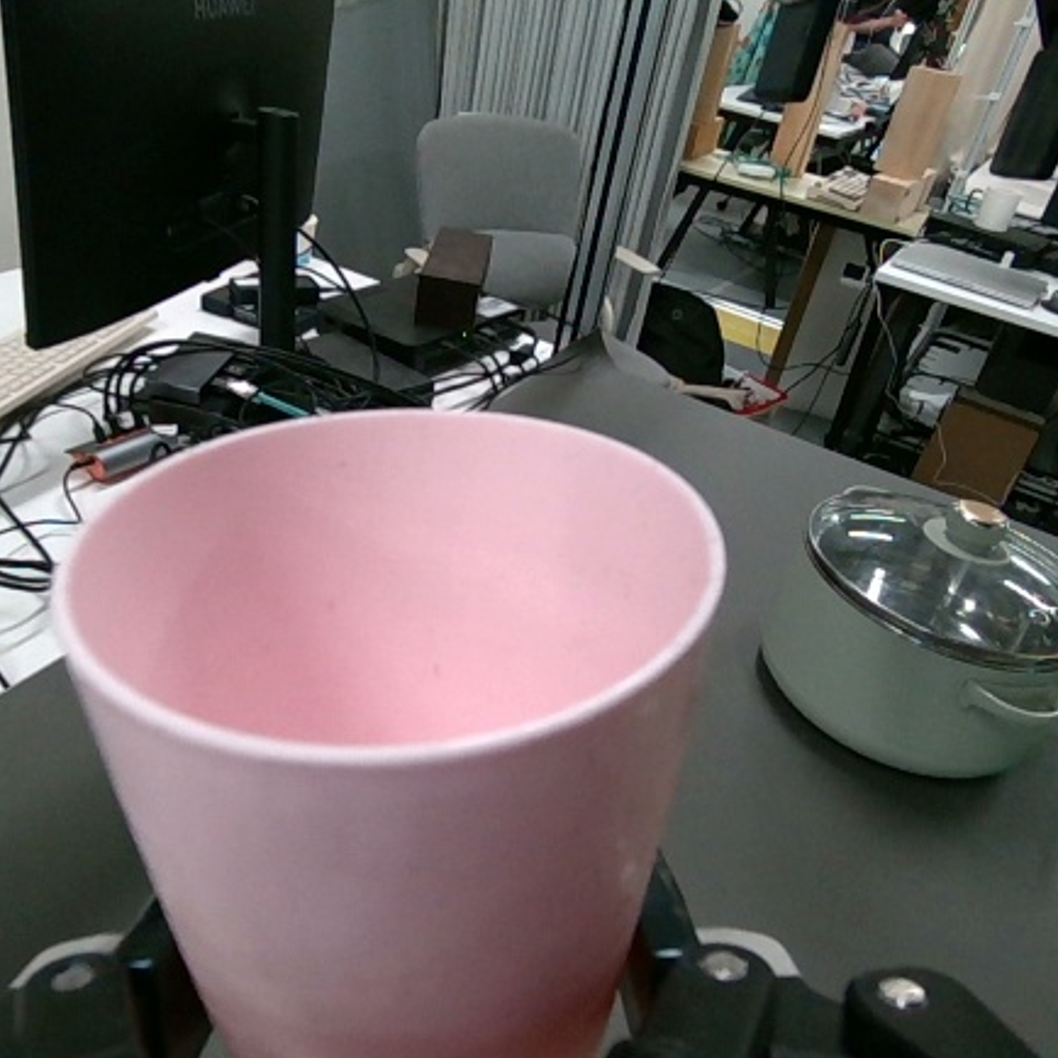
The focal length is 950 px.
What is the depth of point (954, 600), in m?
0.70
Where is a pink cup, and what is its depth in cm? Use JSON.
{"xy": [386, 649], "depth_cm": 14.8}
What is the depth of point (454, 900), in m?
0.09
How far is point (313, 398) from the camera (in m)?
1.02
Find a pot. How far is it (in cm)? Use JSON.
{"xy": [932, 635], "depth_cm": 67.5}
